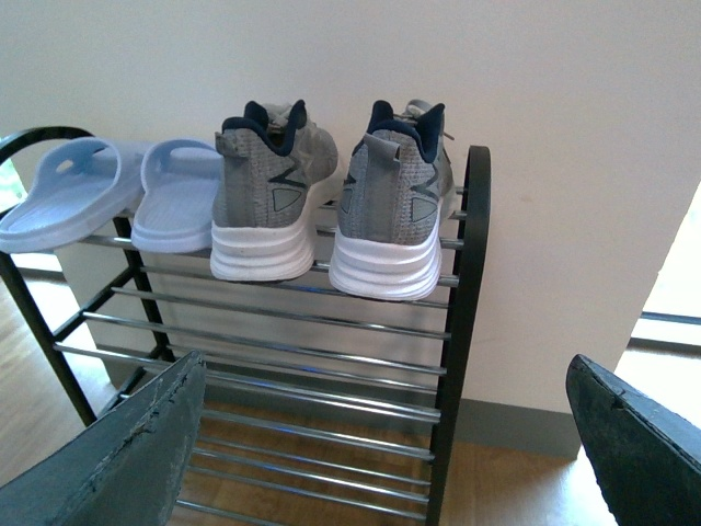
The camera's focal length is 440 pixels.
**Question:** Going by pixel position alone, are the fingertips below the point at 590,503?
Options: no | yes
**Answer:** no

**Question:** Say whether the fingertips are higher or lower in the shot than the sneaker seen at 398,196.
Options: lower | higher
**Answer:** lower

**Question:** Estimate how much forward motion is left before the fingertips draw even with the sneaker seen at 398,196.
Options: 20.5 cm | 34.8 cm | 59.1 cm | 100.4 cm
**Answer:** 20.5 cm

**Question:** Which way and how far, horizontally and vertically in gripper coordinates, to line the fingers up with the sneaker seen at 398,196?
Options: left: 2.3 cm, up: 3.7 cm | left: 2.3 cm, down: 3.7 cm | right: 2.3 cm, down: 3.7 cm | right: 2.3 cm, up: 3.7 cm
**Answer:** right: 2.3 cm, down: 3.7 cm

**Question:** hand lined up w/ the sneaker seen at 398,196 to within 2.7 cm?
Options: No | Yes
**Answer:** No

